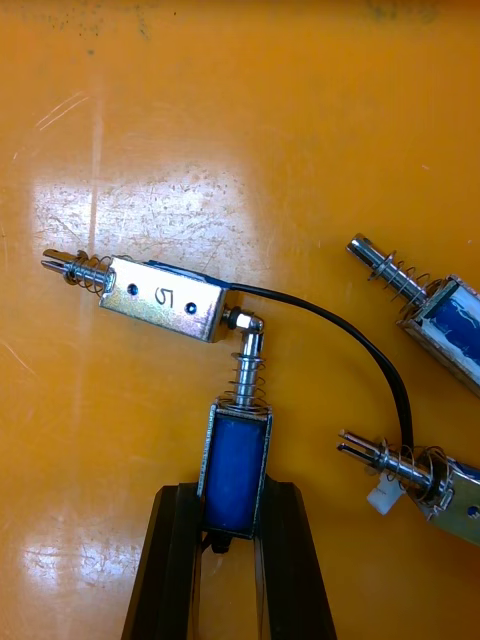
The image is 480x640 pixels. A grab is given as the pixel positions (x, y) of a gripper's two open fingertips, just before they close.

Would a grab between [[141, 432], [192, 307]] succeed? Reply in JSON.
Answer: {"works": false, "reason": "finger_hits_object"}

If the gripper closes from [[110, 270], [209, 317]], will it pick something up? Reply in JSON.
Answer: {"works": false, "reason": "too_narrow"}

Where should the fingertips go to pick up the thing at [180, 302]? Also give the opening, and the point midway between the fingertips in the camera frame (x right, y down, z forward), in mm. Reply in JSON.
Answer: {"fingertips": [[146, 361], [189, 229]], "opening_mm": 37, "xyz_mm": [-17, -4, 104]}

